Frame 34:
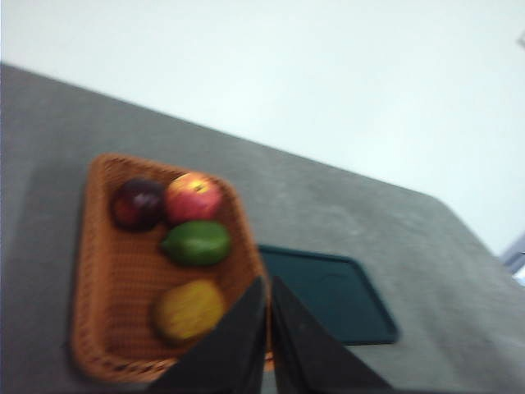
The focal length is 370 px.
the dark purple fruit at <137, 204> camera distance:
43.3 cm
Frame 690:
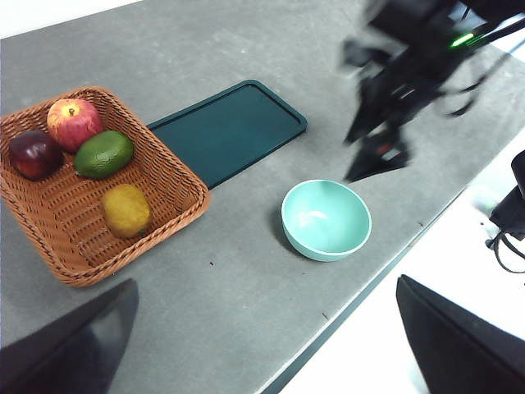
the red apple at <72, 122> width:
7.1 cm
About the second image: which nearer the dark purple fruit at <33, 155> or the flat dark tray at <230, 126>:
the dark purple fruit
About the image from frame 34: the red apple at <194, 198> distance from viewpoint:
46.5 cm
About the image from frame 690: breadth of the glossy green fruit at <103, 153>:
5.6 cm
